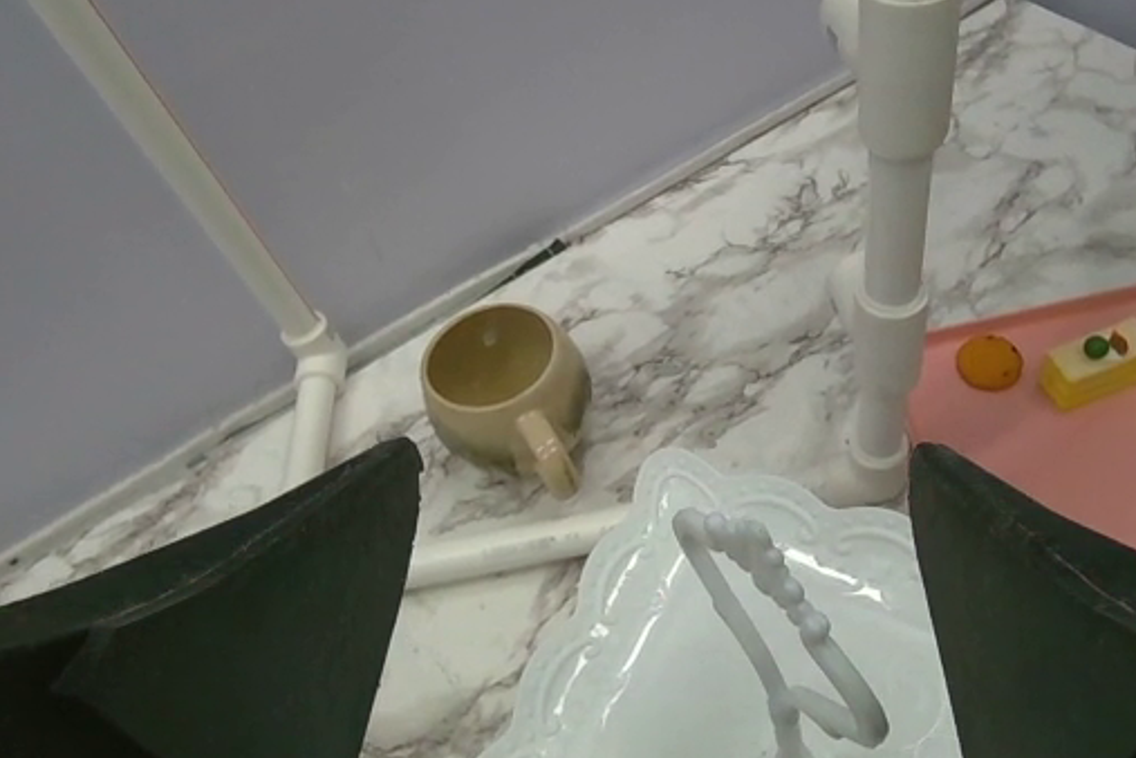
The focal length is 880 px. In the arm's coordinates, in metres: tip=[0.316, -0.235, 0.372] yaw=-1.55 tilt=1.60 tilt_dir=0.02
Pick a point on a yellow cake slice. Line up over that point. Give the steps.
Yellow cake slice: pixel (1090, 368)
Going straight down, the gripper lands at: (729, 686)
Offset right in the picture ≈ 0.200 m
Offset up in the picture ≈ 0.257 m
Picture right, in the arm's axes = (cos(yaw), sin(yaw)) = (cos(-1.55), sin(-1.55)) = (0.021, -1.000)
Picture up, in the arm's axes = (-sin(yaw), cos(yaw)) = (1.000, 0.021)
Move = offset right × picture right + offset up × picture up = 0.200 × (0.021, -1.000) + 0.257 × (1.000, 0.021) = (0.261, -0.195) m
New position = tip + move = (0.316, -0.235) + (0.261, -0.195) = (0.577, -0.430) m
Distance to move = √(0.261² + (-0.195)²) = 0.326 m
Lined up already (within 0.02 m)? 0.326 ≥ 0.02, so no
